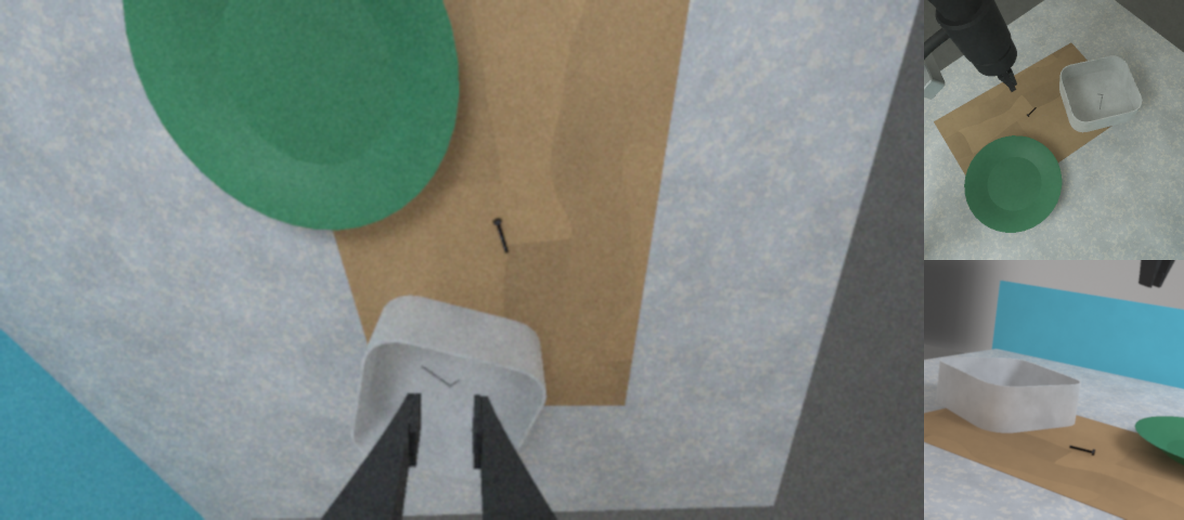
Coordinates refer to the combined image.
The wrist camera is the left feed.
Question: Say whether the arm needs to shift left or right to align with the bolt at (501, 233).
Answer: right

Question: Need to know: does aligning with the bin at (438, 397) require a leftward move of the jaws? Reply YES or NO.
Answer: YES

Question: the hex key at (441, 378) or the plate at (304, 99) closer to fingers
Answer: the plate

Question: how much further forward from the fingertips to the bin at (438, 397)
A rough figure will do. Spell it out.
Answer: twenty-three centimetres

Question: How much further along its pointing direction must the tool tip go to reach the level of the bolt at (501, 233)? A rough figure will do. Spell it out.
Answer: nineteen centimetres

